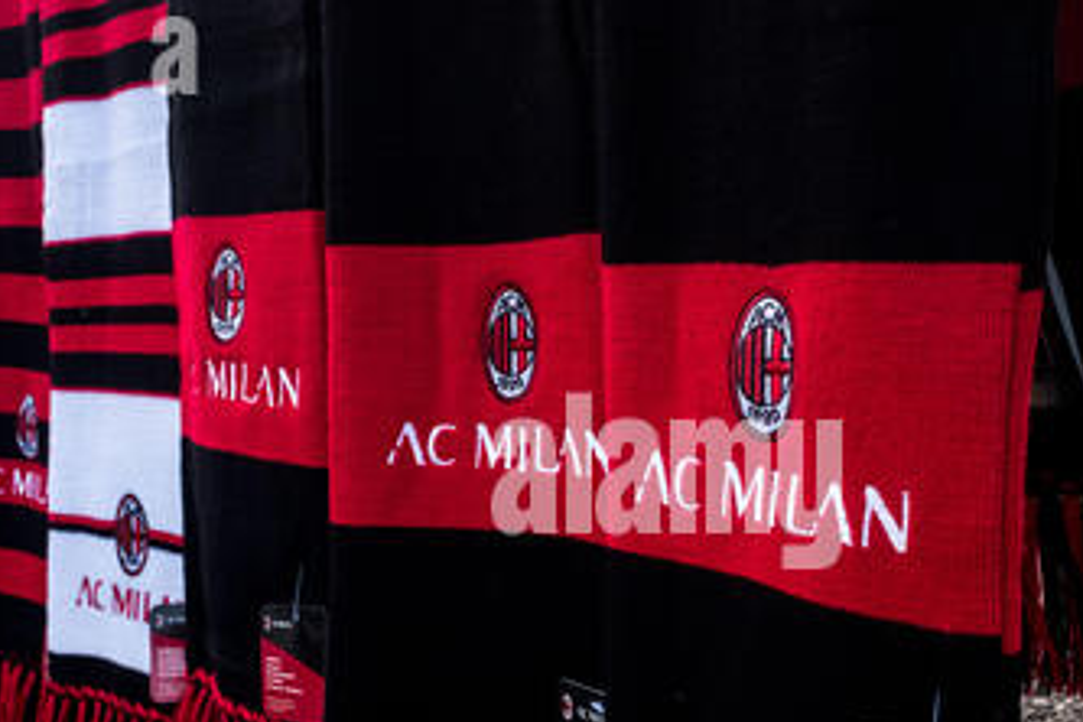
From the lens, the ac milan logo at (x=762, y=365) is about 97.7 centimeters away.
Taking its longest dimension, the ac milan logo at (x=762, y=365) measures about 6.3 centimeters.
